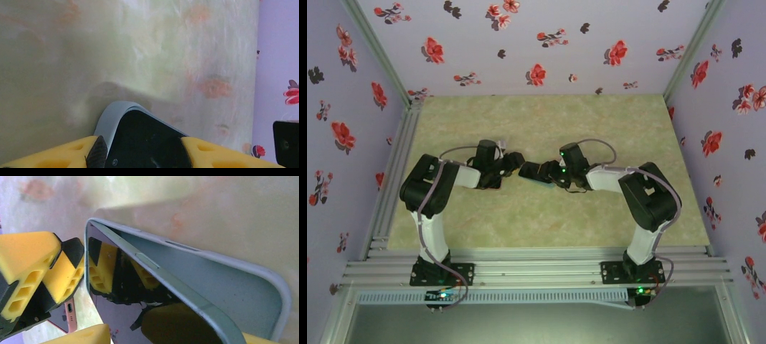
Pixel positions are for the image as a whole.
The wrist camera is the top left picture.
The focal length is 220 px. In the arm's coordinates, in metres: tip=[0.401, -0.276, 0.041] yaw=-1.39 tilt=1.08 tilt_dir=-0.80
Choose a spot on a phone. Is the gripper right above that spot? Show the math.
Phone: pixel (143, 155)
Spot straight below the gripper: (115, 129)
Gap right in the image ≈ 0.016 m
Gap up in the image ≈ -0.017 m
Image right, in the arm's axes = (cos(yaw), sin(yaw)) = (cos(-1.39), sin(-1.39)) = (0.180, -0.984)
Image up, in the arm's axes = (-sin(yaw), cos(yaw)) = (0.984, 0.180)
Move = gap right × image right + gap up × image up = 0.016 × (0.180, -0.984) + (-0.017) × (0.984, 0.180) = (-0.014, -0.019) m
Target = tip + move = (0.401, -0.276) + (-0.014, -0.019) = (0.387, -0.295) m
Distance to move = √((-0.014)² + (-0.019)²) = 0.024 m
Lined up (within 0.02 m)? 0.024 ≥ 0.02, so no
